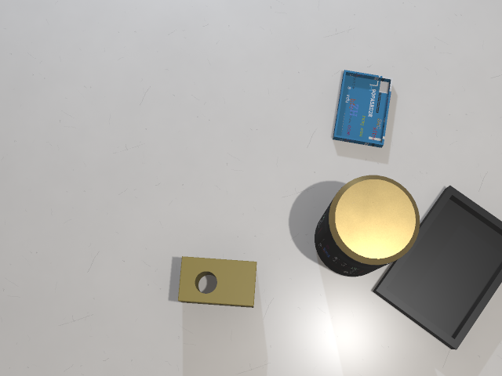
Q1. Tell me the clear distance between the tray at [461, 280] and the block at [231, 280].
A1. 10 cm

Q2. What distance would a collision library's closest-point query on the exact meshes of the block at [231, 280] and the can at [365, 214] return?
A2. 5 cm

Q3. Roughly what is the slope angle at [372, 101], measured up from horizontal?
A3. 0 deg

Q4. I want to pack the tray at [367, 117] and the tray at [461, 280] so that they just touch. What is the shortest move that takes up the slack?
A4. 7 cm

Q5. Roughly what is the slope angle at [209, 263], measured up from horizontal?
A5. 0 deg

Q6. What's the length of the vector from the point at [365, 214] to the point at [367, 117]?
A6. 17 cm

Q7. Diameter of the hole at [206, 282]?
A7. 2 cm

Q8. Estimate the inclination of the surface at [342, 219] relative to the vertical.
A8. 90 deg

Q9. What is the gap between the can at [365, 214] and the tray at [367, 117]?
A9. 6 cm

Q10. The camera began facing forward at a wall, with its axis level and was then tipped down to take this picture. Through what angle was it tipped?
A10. 78 deg

